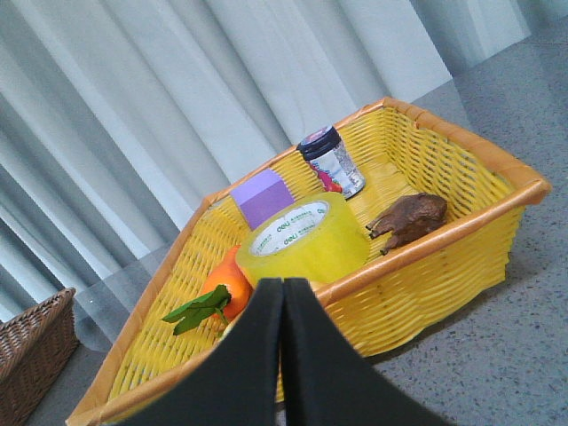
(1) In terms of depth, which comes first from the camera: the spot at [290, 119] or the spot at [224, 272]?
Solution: The spot at [224, 272].
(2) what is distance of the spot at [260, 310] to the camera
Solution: 9.2 centimetres.
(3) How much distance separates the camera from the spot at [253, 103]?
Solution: 74.3 centimetres.
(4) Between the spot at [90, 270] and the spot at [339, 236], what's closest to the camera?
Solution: The spot at [339, 236].
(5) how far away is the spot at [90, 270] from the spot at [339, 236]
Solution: 66.1 centimetres.
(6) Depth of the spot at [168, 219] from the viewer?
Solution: 81.2 centimetres.
